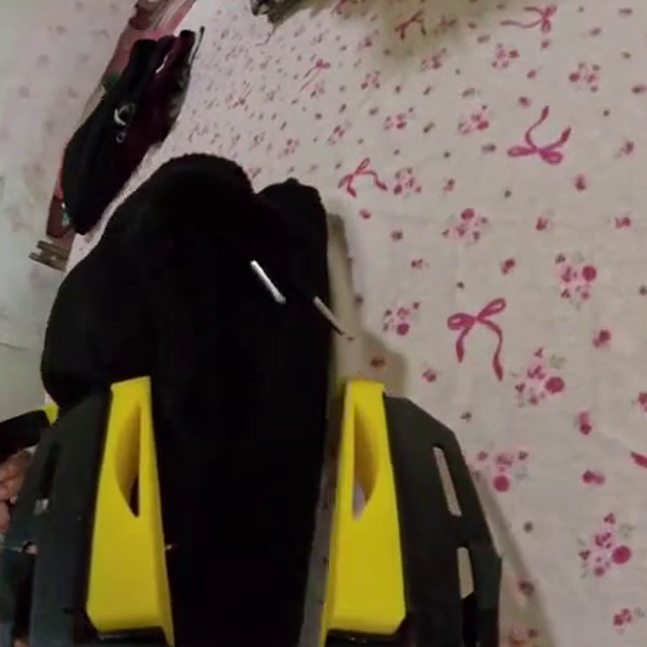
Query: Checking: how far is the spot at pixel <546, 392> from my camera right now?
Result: 0.118 meters
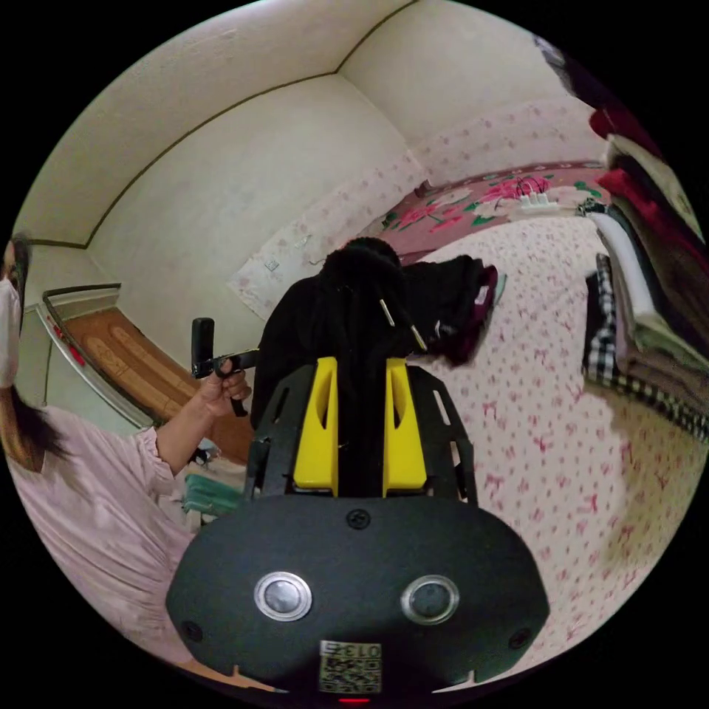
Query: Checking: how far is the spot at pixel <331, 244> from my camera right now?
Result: 1.554 meters
